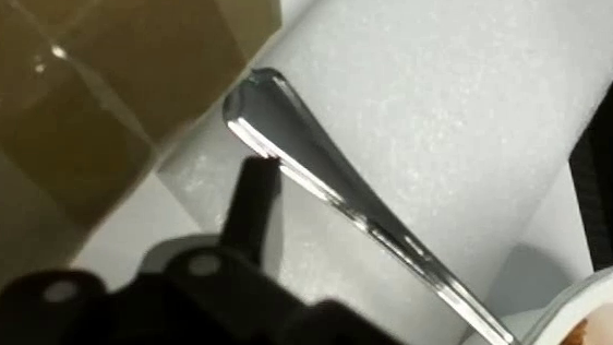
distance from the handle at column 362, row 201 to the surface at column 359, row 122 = 4.2 centimeters
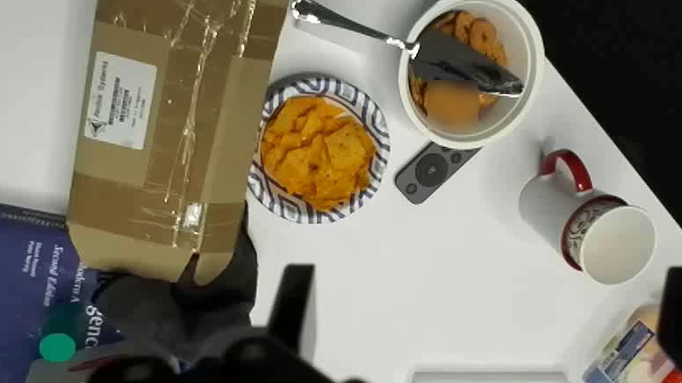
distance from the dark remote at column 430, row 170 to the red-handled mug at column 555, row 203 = 13.7 centimeters
